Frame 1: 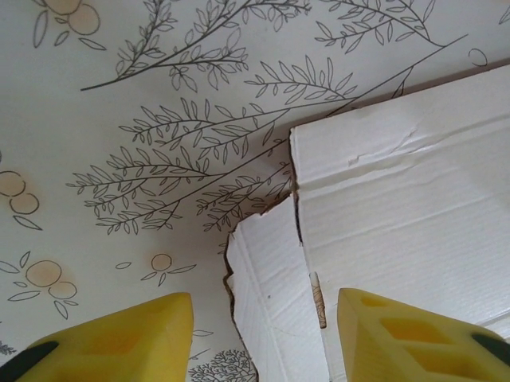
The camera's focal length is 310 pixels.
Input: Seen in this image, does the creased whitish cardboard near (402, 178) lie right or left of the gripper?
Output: right
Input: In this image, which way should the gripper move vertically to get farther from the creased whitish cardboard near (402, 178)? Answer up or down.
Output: down
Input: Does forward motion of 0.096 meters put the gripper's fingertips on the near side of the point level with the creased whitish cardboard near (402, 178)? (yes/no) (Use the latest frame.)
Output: no
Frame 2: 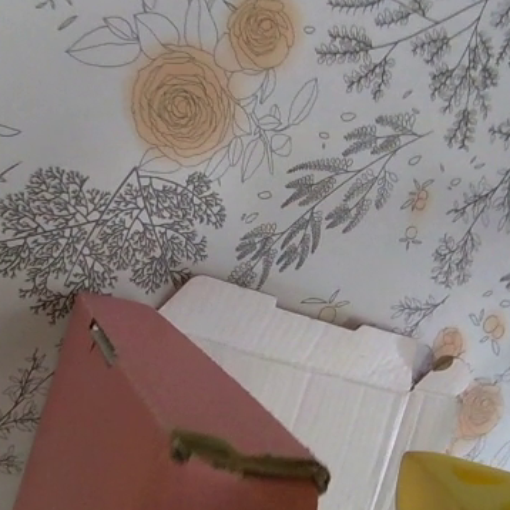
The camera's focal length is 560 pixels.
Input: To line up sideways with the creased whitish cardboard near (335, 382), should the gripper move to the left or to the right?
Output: right
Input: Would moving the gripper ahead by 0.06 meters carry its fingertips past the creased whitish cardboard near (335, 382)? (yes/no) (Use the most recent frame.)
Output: no
